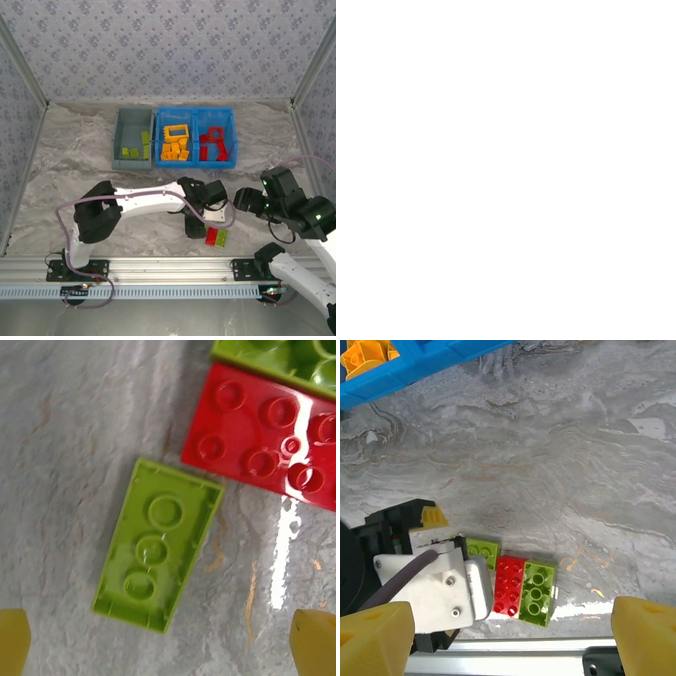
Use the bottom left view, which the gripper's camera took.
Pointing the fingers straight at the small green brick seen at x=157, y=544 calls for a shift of 0.1 centimetres to the left and 0.6 centimetres up.
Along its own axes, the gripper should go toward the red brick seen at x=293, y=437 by 4.1 centimetres to the right and 4.8 centimetres up.
